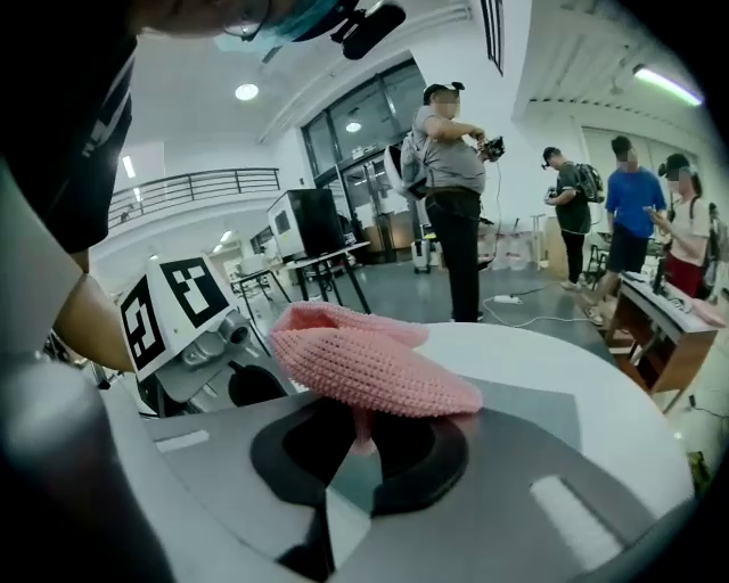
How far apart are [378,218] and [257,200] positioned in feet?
10.904

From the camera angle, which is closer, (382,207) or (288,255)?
(288,255)

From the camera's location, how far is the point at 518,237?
190.8 centimetres

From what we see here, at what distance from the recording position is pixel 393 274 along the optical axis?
3.107 metres

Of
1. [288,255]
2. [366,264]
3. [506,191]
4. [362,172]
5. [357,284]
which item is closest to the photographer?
[288,255]

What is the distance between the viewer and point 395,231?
12.195 feet

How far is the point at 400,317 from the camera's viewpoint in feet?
5.589

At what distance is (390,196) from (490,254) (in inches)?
93.97

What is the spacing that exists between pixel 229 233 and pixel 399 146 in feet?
18.514

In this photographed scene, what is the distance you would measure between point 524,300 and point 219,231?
22.706ft

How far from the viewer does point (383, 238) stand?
392.8cm

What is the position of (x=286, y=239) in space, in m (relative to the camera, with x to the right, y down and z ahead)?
(-0.557, -0.405, 1.137)

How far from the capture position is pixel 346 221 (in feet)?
13.404

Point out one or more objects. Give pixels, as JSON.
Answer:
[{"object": "pink cloth", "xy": [365, 362]}]

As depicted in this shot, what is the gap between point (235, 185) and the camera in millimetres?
3405

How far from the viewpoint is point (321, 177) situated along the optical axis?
3956 millimetres

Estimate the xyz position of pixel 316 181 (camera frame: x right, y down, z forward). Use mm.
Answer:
(-1315, -3130, 4092)
